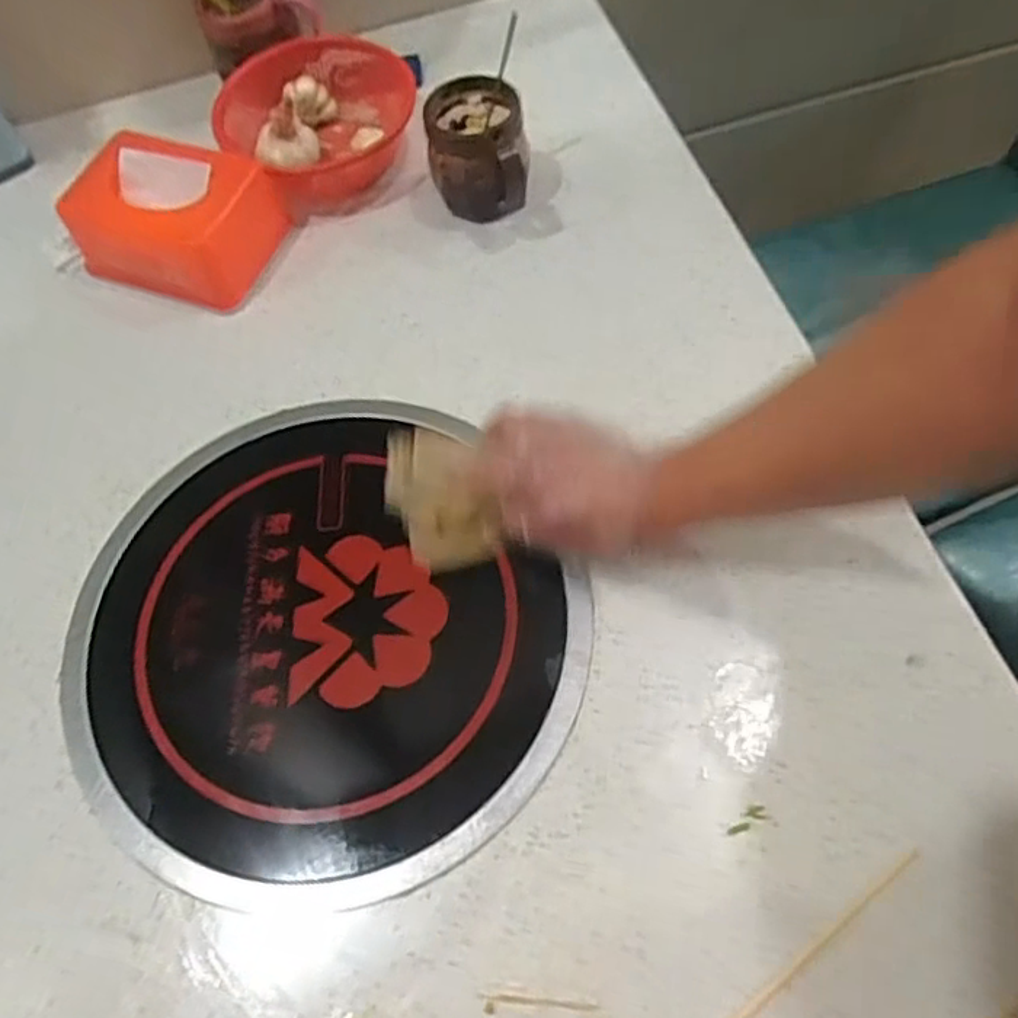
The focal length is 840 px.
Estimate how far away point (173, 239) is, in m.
0.67
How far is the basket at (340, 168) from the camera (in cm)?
77.2
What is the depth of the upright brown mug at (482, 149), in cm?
71.1
